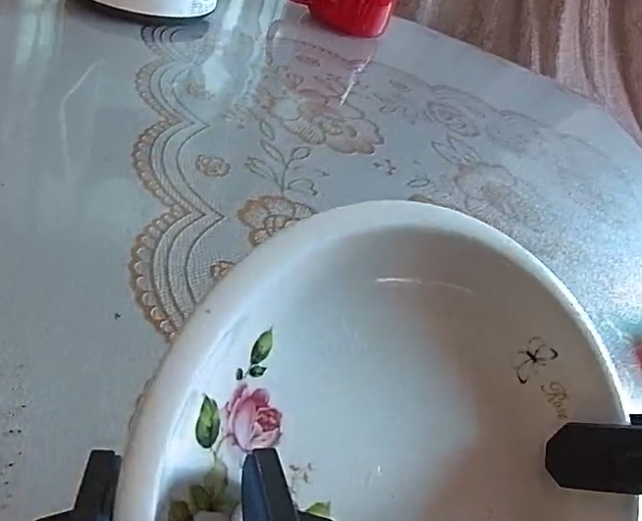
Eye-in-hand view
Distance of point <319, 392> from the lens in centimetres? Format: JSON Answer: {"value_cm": 13.9}
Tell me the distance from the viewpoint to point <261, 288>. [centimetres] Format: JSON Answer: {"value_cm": 12.2}
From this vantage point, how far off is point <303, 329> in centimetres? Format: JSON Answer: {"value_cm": 13.8}
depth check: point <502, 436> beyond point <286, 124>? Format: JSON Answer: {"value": false}
